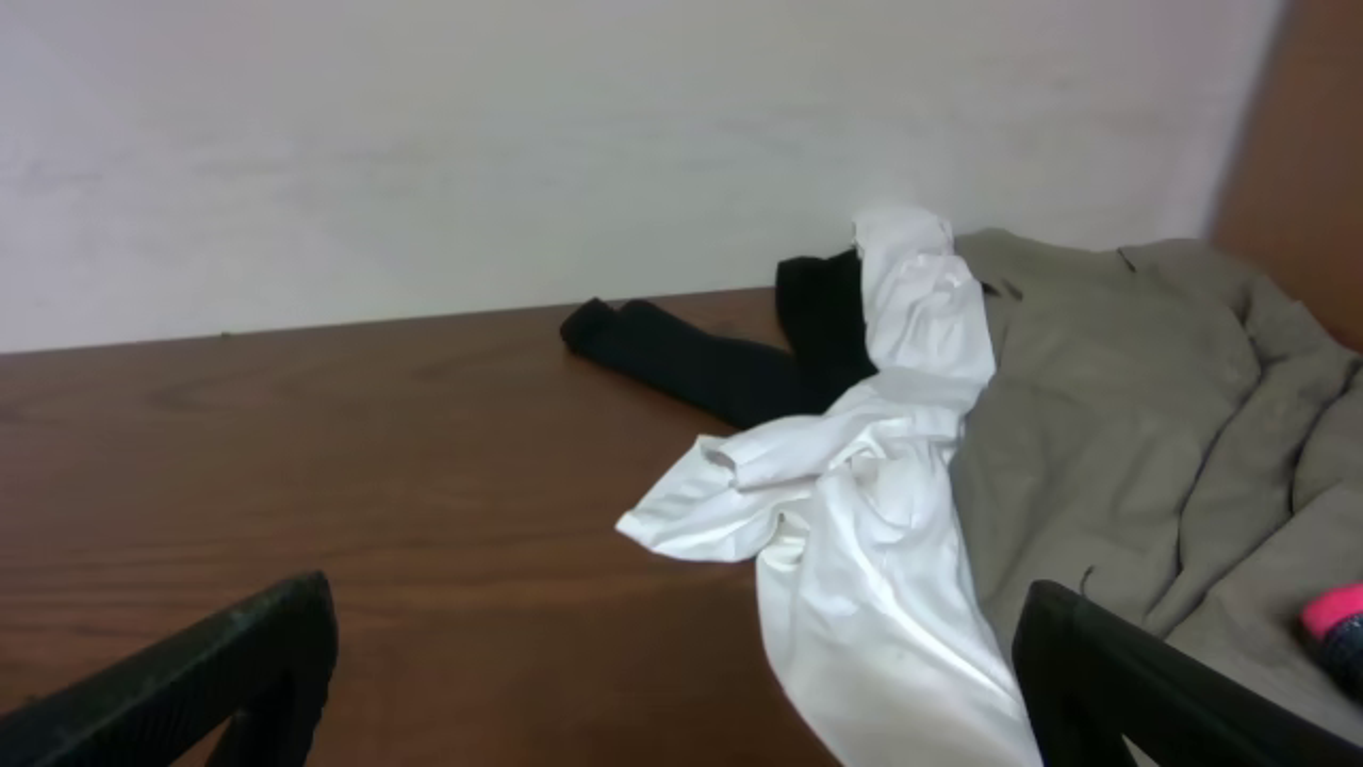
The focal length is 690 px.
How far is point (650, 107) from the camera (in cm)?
54.2
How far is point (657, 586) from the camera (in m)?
0.325
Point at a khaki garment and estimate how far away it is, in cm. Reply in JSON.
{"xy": [1129, 469], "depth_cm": 30.5}
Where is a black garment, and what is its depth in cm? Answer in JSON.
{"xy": [714, 363], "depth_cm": 46.5}
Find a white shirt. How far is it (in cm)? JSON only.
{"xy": [874, 535], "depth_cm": 30.7}
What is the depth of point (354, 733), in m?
0.267
